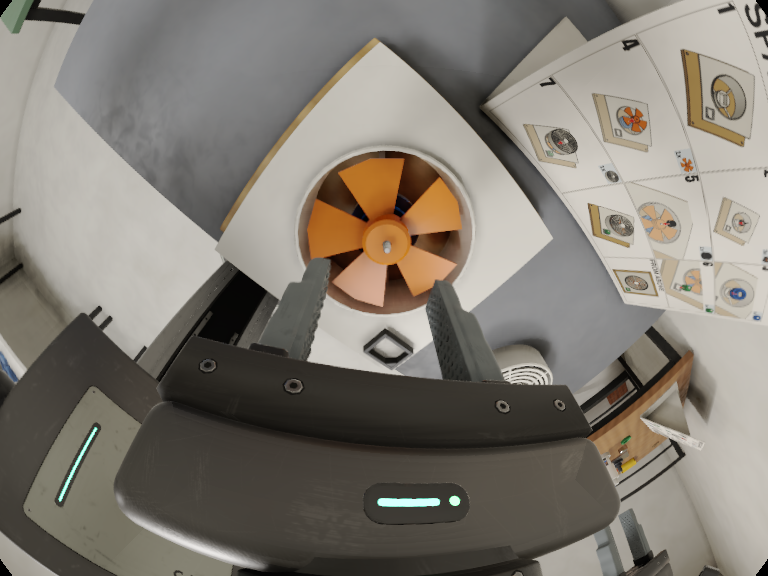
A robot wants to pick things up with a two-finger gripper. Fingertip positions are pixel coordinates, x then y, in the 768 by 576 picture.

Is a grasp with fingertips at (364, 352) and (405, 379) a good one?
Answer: No

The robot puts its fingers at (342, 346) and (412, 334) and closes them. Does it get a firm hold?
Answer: No

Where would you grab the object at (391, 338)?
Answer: [[365, 332], [409, 362]]

